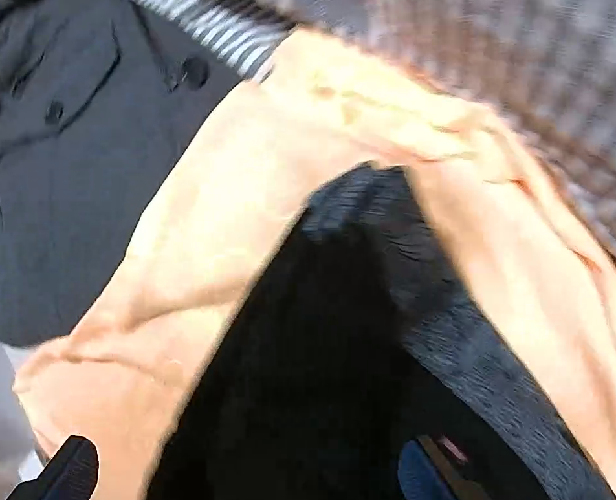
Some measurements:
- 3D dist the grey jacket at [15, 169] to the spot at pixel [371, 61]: 32.4 centimeters
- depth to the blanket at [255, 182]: 22.5 centimeters
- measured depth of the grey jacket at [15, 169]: 30.3 centimeters
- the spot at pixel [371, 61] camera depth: 21.0 centimeters
